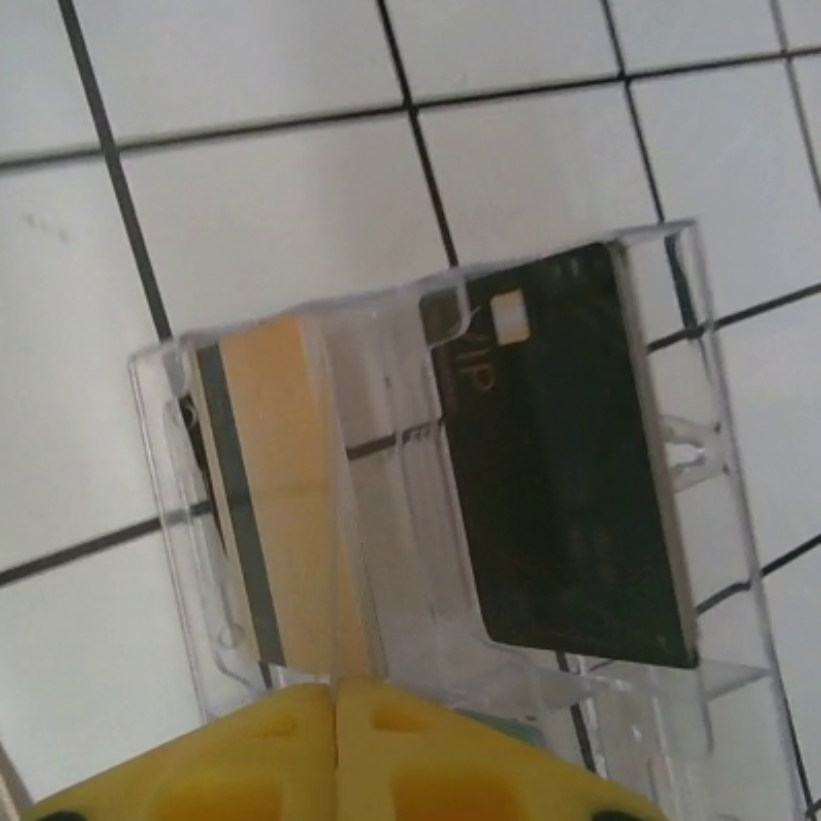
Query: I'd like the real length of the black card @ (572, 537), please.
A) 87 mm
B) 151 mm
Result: A
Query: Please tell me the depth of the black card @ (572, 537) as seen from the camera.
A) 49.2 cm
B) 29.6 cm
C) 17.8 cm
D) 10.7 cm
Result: C
